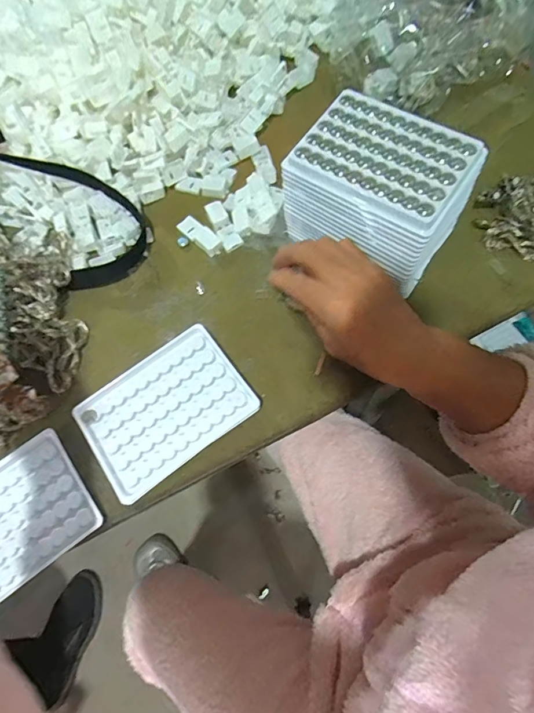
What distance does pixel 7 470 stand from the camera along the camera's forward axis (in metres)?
0.339

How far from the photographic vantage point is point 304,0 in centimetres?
47.7

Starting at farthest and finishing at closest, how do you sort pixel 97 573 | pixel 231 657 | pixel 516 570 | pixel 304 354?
pixel 97 573 > pixel 231 657 > pixel 304 354 > pixel 516 570

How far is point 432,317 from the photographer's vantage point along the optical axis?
15.89 inches

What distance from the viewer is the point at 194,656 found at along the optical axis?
470 millimetres

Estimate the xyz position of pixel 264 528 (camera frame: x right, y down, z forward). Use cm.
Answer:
(-0.5, 40.4, 96.5)

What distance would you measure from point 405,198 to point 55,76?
0.367m

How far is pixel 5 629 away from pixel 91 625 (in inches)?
6.71

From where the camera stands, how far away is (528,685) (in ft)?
0.705

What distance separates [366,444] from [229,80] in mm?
464

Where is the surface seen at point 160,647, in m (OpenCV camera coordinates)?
(-0.125, 0.341, 0.482)

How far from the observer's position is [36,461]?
34.0cm

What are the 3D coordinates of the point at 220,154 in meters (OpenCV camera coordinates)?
(-0.050, -0.217, 0.441)

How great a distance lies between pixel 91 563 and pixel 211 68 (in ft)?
3.306

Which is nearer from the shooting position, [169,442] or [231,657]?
[169,442]

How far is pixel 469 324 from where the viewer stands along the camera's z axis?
1.272 ft

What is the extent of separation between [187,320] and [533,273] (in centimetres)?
31.8

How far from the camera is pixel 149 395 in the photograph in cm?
34.7

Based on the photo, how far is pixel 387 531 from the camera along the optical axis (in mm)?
471

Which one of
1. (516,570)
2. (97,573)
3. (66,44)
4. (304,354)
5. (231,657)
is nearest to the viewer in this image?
(516,570)

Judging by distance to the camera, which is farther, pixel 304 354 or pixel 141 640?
pixel 141 640

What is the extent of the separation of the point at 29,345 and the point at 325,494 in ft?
1.252

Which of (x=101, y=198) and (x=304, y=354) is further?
(x=101, y=198)
